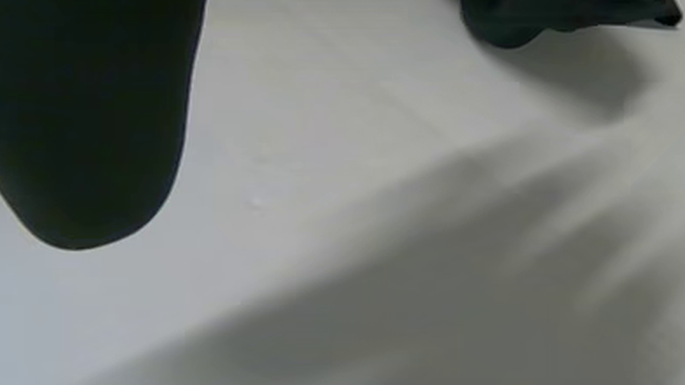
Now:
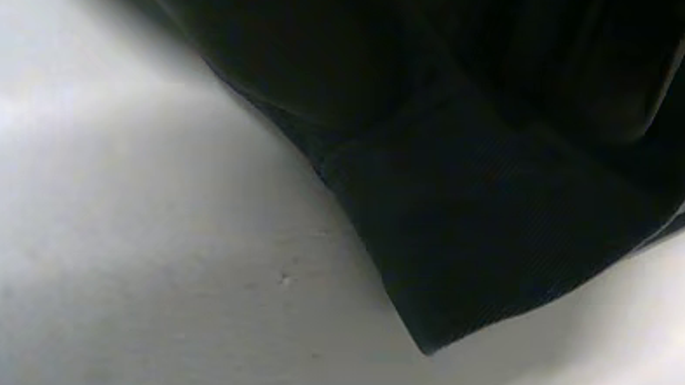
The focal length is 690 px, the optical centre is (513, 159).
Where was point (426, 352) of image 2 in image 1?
moved
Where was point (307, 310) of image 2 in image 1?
out of view
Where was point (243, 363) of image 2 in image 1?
out of view
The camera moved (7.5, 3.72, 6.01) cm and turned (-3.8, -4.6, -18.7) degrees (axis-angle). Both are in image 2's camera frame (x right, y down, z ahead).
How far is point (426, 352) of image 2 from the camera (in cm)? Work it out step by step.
Same point in image 1: it moved, so can't triangulate
Depth: about 12.7 cm
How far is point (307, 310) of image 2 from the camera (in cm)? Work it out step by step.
Same point in image 1: out of view, so can't triangulate
Depth: about 12.3 cm
